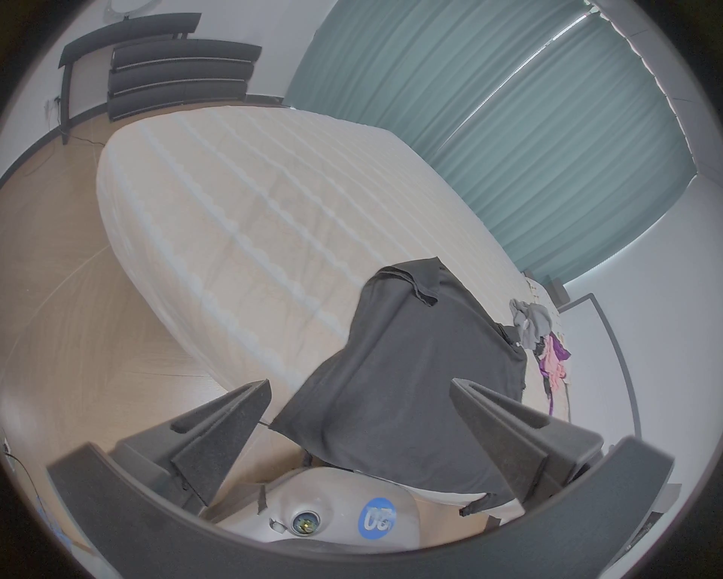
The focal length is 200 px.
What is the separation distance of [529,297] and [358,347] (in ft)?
4.377

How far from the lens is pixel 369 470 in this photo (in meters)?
0.169

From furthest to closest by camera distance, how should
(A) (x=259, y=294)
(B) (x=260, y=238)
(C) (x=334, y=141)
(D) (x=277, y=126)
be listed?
(C) (x=334, y=141)
(D) (x=277, y=126)
(B) (x=260, y=238)
(A) (x=259, y=294)

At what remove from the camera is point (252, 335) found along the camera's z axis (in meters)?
0.174

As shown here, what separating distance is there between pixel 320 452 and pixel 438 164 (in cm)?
182.1

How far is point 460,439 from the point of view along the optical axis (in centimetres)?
23.0

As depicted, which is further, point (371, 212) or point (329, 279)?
point (371, 212)

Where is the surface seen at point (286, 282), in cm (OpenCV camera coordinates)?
(-8.5, -0.8, 21.4)

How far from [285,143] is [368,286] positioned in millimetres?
366

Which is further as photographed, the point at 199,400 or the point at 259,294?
the point at 199,400

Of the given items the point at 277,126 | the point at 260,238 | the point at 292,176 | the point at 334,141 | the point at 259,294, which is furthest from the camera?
the point at 334,141

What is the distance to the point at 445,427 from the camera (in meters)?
0.227

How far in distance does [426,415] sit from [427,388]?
1.44 inches

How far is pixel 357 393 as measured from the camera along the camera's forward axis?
196 mm

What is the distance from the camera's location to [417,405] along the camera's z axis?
22.1cm

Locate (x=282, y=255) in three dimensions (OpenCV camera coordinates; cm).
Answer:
(-9.6, -4.2, 22.7)

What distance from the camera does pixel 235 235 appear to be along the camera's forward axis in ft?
0.665

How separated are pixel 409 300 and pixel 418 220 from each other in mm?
285

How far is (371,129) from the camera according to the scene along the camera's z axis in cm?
86.7

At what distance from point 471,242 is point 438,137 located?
1149 mm

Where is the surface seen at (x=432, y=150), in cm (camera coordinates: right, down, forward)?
(57.7, -111.7, 131.6)

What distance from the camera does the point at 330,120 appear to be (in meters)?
0.599

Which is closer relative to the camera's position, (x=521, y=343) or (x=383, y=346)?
(x=383, y=346)
